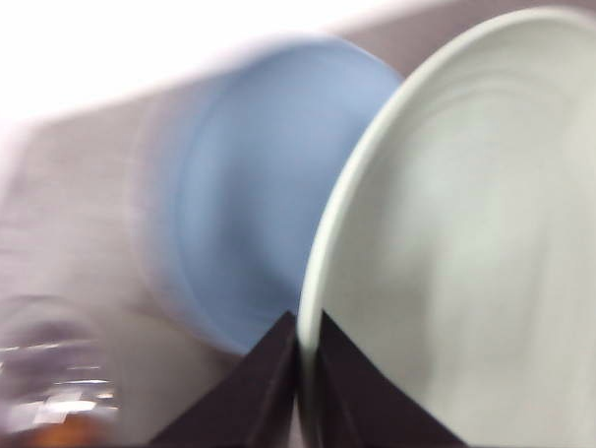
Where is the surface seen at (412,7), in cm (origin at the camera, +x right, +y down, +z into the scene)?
(11.3, -21.4, 43.9)

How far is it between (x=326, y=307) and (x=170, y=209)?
0.143m

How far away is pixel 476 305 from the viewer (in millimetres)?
170

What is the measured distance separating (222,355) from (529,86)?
33.7 centimetres

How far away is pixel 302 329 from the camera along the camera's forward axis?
9.7 centimetres

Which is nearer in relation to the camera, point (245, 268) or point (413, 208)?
point (413, 208)

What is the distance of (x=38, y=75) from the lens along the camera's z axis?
0.719 m

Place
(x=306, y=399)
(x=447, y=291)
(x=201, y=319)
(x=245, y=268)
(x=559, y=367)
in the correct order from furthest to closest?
1. (x=245, y=268)
2. (x=201, y=319)
3. (x=559, y=367)
4. (x=447, y=291)
5. (x=306, y=399)

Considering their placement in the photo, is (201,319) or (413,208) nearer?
(413,208)

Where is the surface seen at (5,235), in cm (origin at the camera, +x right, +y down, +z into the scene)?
(-50.3, 2.0, 77.6)

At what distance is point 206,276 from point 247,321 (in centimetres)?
4.2

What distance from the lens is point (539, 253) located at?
0.588ft

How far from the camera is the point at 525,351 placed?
0.591 feet

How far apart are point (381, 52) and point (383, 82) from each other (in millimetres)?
196

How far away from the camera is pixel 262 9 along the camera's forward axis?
503 mm

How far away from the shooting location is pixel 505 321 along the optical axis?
176 mm

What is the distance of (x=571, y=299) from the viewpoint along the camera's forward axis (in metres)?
0.188

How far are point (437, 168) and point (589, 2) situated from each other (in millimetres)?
296

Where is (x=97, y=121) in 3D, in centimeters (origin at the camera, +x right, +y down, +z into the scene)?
(-32.1, -16.4, 72.1)

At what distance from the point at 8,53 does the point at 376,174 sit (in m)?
0.749

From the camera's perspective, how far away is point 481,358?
172mm

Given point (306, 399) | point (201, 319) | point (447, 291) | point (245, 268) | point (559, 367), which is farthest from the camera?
point (245, 268)

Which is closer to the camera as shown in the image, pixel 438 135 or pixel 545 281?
pixel 438 135
